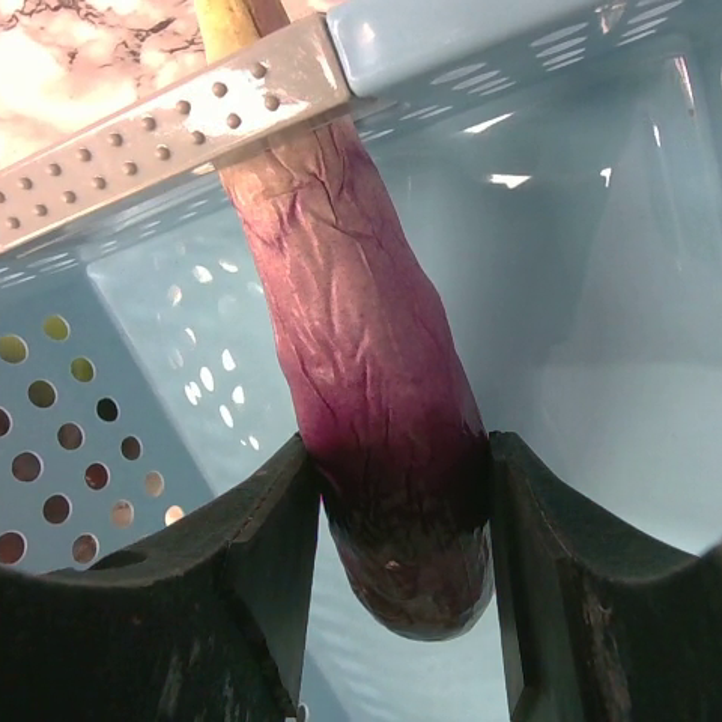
1. Actual length of the long purple eggplant, please. Answer in a sentence.
From one end to the other, the long purple eggplant is roughly 11.1 centimetres.
2. will need to grip the long purple eggplant, how wide is it
Answer in a sentence.
Width-wise, the long purple eggplant comes in at 3.4 centimetres.
3. Okay, the long purple eggplant versus the light-blue basket: which one's closer to the camera? Answer in a sentence.
When the long purple eggplant and the light-blue basket are compared by distance to the camera, the closer is the long purple eggplant.
